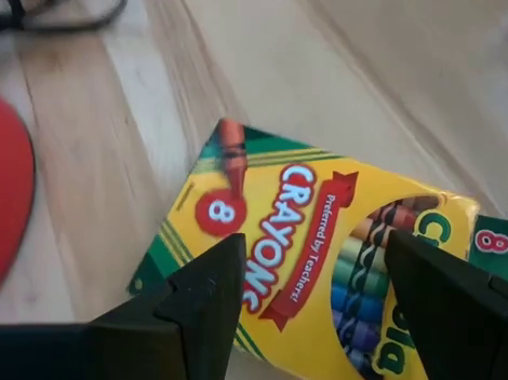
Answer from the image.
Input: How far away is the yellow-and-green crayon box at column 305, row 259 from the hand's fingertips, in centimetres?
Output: 1.0
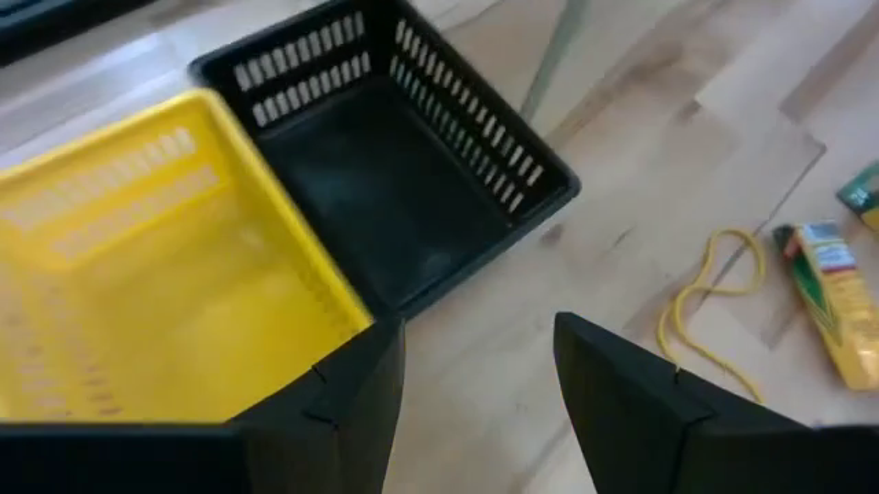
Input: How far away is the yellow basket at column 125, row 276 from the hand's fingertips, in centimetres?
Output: 18.7
